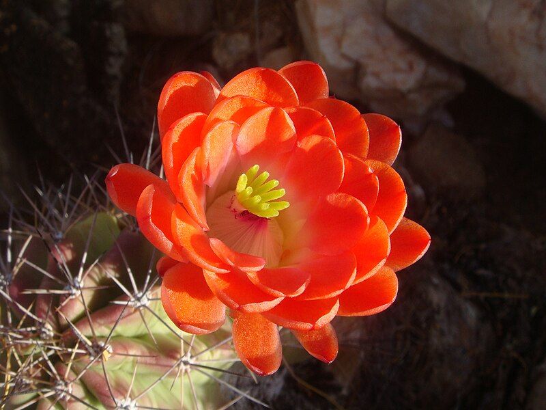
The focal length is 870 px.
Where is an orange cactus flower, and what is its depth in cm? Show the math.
Location: (272, 208)
Endpoints: (171, 77), (351, 315)
Span in pixels = √((351 - 171)² + (315 - 77)²) = 298 px
True span ≈ 5.4 cm
Depth = focal length × true span / span in pixels = 870 × 5.4 / 298 = 15.8 cm
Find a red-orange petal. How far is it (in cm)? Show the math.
Location: (180, 146)
Endpoints: (170, 189), (192, 113)
Span in pixels = √((192 - 170)² + (189 - 113)²) = 79 px
True span ≈ 1.4 cm
Depth = focal length × true span / span in pixels = 870 × 1.4 / 79 = 15.4 cm
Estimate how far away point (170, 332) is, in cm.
18.2
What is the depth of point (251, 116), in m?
0.157
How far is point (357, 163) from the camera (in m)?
0.158
